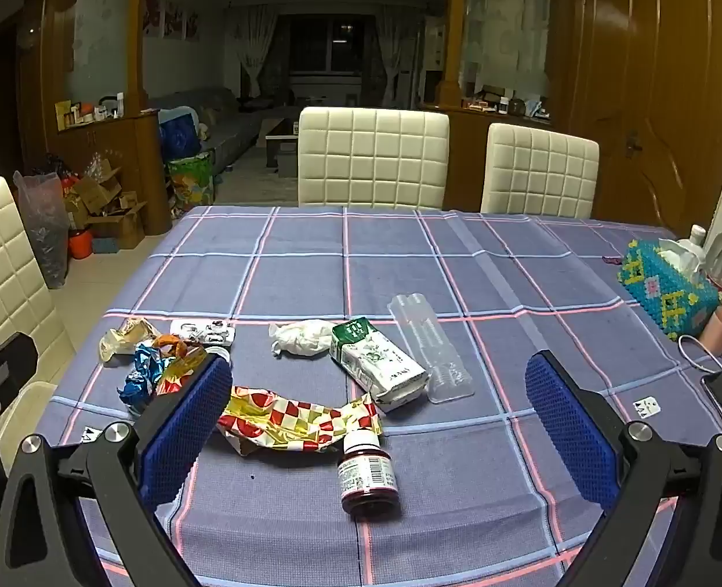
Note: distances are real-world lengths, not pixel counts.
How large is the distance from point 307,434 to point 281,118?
16.741 feet

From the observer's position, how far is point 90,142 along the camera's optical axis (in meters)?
1.78

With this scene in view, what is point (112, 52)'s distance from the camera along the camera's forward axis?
1665 mm

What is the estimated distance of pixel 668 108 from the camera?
0.97 meters

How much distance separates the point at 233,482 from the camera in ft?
0.87

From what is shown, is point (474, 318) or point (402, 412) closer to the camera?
point (402, 412)

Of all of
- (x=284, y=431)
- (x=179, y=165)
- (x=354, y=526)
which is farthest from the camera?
(x=179, y=165)

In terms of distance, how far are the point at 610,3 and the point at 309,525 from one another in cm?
239.4

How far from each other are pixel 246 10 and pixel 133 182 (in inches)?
173.47

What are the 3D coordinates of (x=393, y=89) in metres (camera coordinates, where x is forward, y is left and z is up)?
(4.909, -0.484, 3.162)

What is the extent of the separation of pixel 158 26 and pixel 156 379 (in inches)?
169.53

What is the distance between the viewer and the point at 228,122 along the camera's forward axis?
13.522 feet

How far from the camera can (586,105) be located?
157.8 cm

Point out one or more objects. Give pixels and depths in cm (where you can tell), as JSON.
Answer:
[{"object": "blue foil wrapper", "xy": [145, 378], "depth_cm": 31.3}, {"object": "green-white carton", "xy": [380, 363], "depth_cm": 35.0}, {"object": "clear plastic tray", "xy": [429, 346]}, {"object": "white crumpled tissue", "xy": [304, 337], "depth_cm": 39.1}, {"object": "beaded tissue box", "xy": [664, 288], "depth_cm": 42.8}, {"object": "dark pill bottle", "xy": [368, 474], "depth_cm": 24.4}]

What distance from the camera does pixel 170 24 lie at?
9.404ft

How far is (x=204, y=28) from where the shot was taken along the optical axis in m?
3.71

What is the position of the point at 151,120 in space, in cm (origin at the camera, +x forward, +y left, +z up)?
(184.1, 139.8, 108.6)

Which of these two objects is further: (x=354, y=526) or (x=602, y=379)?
(x=602, y=379)
